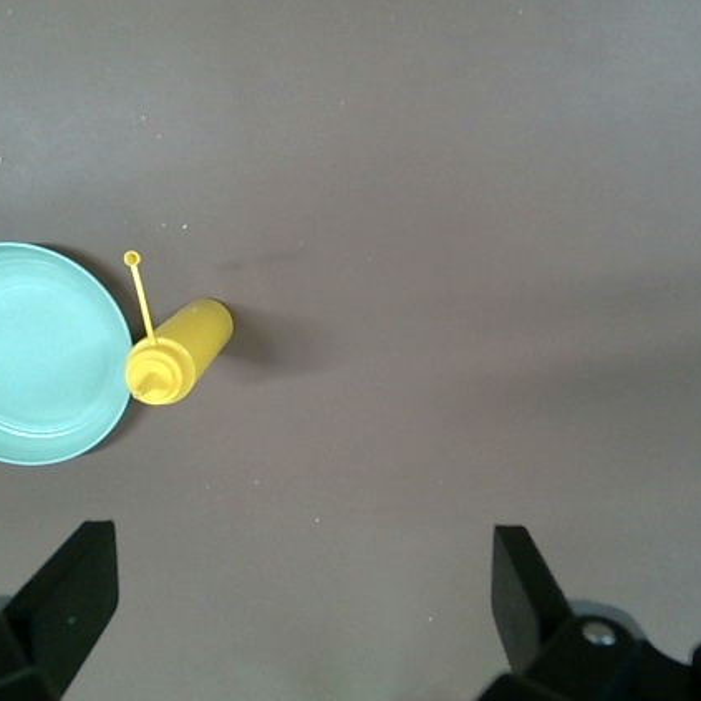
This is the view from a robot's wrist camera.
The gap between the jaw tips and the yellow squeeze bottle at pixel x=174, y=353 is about 289 millimeters.
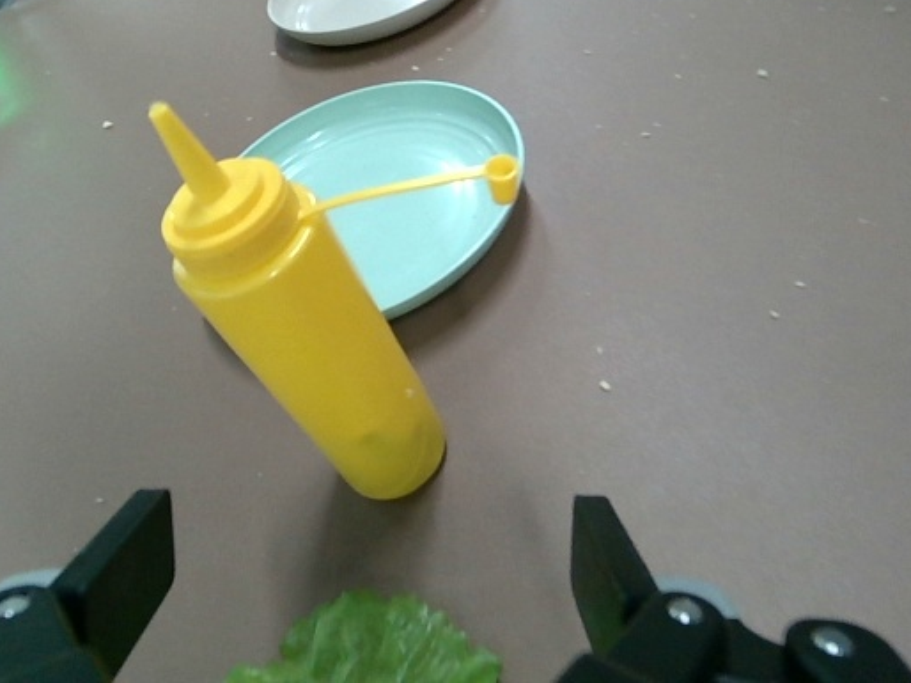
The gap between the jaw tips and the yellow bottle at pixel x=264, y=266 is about 70 millimeters.
